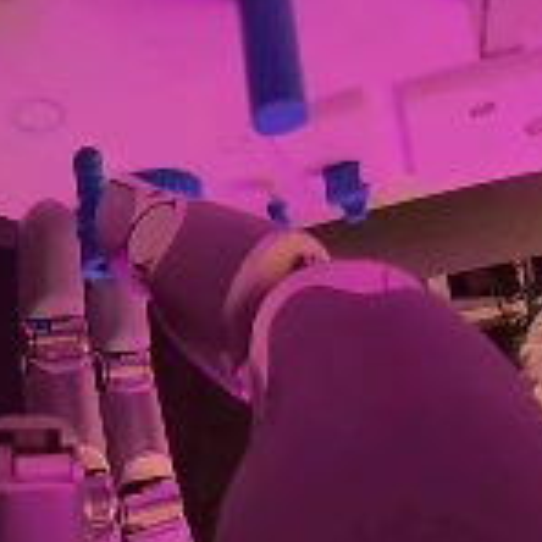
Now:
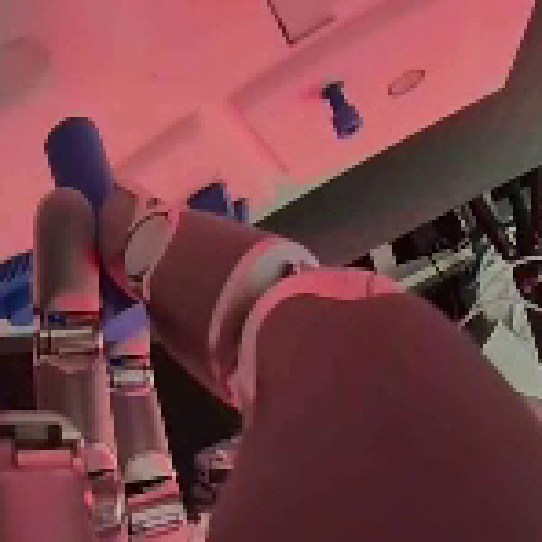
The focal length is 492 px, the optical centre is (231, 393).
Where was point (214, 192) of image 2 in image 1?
[350, 168]
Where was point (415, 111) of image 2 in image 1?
[538, 153]
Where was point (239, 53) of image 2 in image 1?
[426, 48]
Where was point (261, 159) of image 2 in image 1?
[397, 152]
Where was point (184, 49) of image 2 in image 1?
[385, 28]
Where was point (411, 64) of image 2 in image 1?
out of view
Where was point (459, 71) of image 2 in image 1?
out of view
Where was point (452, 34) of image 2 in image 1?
out of view
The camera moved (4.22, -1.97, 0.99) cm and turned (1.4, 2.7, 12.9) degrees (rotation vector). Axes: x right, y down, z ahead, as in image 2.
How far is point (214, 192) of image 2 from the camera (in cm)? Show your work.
In image 1: (350, 168)
Lens distortion: too large to triangulate
Depth by eye ≈ 26.2 cm
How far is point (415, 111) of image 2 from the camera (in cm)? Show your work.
In image 1: (538, 153)
Lens distortion: too large to triangulate
Depth by eye ≈ 28.4 cm
